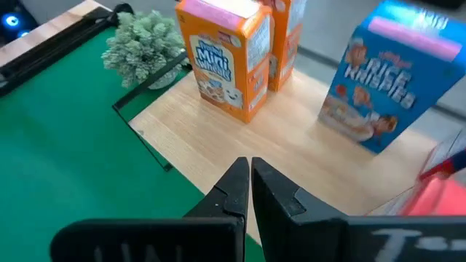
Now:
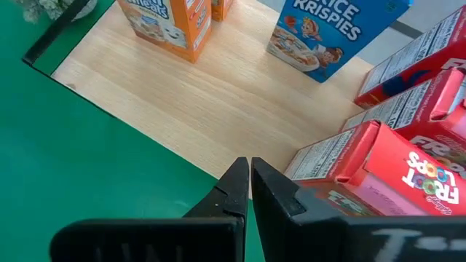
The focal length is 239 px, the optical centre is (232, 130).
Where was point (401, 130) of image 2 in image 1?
out of view
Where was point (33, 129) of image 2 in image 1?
[99, 171]
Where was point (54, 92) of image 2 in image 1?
[125, 142]
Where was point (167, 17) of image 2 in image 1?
[229, 80]
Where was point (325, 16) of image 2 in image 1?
[375, 85]
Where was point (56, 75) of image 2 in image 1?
[132, 122]
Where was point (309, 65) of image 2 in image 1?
[362, 134]
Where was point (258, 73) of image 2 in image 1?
[308, 138]
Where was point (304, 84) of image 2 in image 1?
[357, 155]
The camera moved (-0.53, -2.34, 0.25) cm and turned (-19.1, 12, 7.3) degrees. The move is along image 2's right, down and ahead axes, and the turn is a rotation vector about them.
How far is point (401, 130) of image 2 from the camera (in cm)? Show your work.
Same point in image 1: out of view, so can't triangulate
Depth by eye ≈ 14.5 cm
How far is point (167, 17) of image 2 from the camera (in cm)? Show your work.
Same point in image 1: (229, 80)
Lens distortion: small
Corrected for the turn = (229, 80) rotated by (19.1, -12, -7.3) degrees = (160, -12)
Shift in y = -12 − 17 = -29 px
Pixels from centre = -12 − 130 = -142 px
Depth = (focal length × move down − pixels from centre × move ahead) ÷ shift = (239 × (-2.34) − (-142) × 0.25) ÷ (-29) = (-559.26 − (-35.5)) ÷ (-29) = -523.76 ÷ (-29) = 18.1 cm
